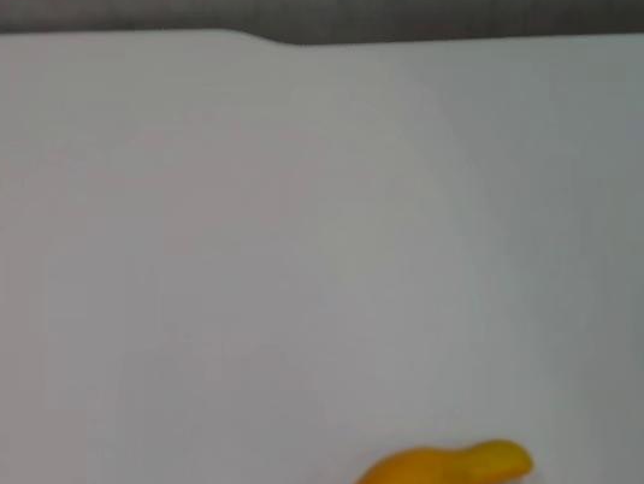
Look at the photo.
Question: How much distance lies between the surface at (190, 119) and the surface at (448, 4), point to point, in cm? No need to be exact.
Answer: approximately 22 cm

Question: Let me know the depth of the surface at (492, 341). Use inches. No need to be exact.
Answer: approximately 13 in

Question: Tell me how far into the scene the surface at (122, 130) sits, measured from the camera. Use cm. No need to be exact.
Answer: approximately 43 cm

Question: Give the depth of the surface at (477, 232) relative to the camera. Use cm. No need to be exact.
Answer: approximately 39 cm

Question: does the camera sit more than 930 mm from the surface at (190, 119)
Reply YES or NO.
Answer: NO

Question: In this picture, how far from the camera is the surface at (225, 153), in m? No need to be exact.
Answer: approximately 0.42 m

